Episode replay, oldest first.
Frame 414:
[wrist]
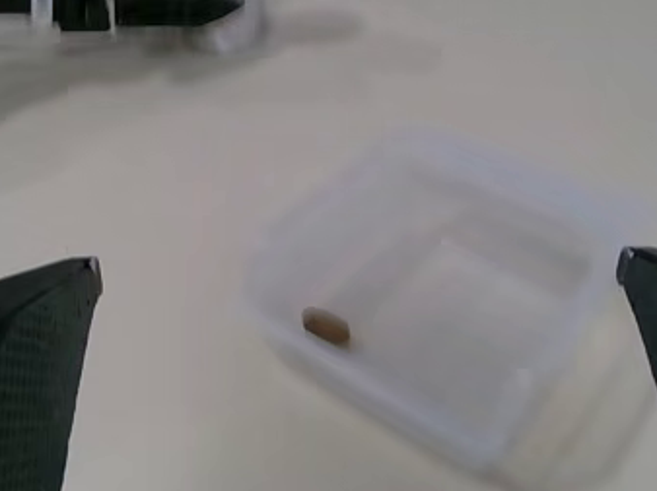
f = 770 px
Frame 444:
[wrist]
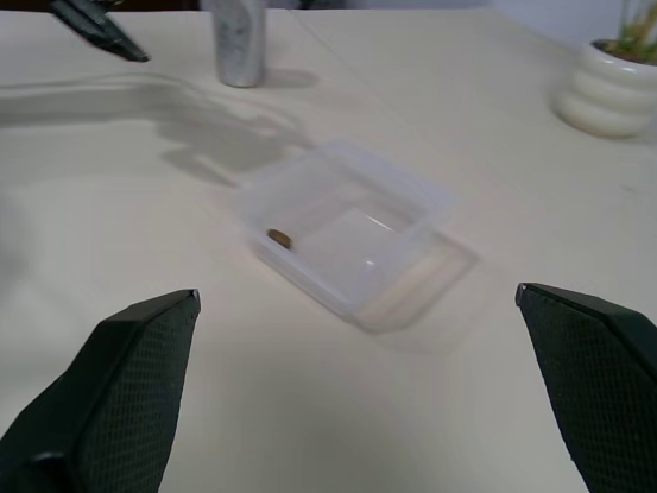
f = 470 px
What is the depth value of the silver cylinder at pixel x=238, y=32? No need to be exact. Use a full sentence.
As far as I can tell, the silver cylinder at pixel x=238, y=32 is 47 cm from the camera.
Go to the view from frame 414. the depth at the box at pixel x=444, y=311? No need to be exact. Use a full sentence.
The depth of the box at pixel x=444, y=311 is 30 cm.
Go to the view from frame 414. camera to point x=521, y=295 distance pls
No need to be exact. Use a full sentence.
The distance between the camera and point x=521, y=295 comes out to 31 cm.
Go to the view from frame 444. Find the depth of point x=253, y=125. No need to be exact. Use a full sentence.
From the lens, point x=253, y=125 is about 45 cm away.
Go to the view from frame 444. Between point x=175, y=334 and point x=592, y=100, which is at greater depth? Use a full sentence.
Comparing point x=175, y=334 with point x=592, y=100, the object at greater depth is point x=592, y=100.
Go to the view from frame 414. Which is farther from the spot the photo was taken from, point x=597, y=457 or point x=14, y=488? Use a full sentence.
Looking at point x=597, y=457 and point x=14, y=488, the one further back is point x=597, y=457.
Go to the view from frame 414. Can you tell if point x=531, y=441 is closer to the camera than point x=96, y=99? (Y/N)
Y
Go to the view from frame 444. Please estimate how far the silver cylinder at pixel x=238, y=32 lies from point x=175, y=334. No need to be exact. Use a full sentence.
The direct distance between the silver cylinder at pixel x=238, y=32 and point x=175, y=334 works out to 45 cm.
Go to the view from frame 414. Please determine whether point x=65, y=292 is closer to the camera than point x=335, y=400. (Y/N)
Y
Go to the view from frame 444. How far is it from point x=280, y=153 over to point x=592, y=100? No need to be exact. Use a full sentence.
A string stretched from point x=280, y=153 to point x=592, y=100 would measure 36 cm.
